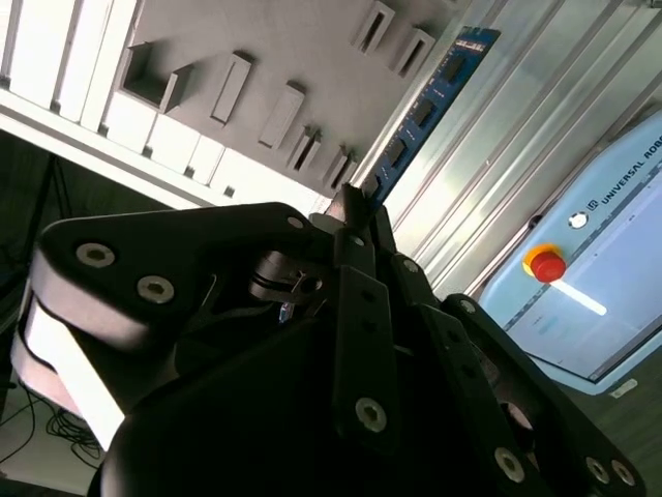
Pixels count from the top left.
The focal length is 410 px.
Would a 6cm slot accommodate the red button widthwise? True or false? True.
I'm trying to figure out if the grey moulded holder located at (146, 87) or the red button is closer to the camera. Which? The grey moulded holder.
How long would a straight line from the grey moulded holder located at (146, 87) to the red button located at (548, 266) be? 37.9cm.
